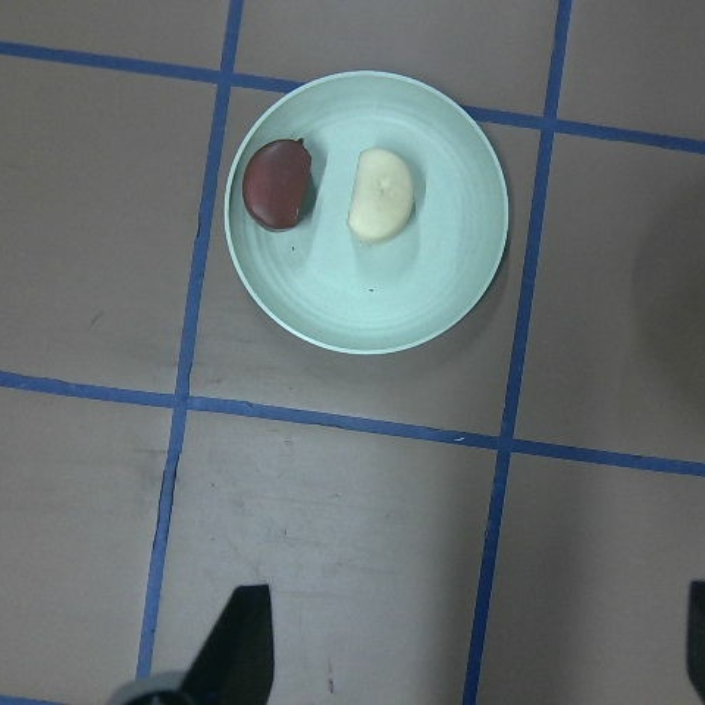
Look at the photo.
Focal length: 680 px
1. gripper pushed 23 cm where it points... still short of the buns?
yes
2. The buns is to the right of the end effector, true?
no
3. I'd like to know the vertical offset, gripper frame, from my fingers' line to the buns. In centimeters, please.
up: 13.2 cm
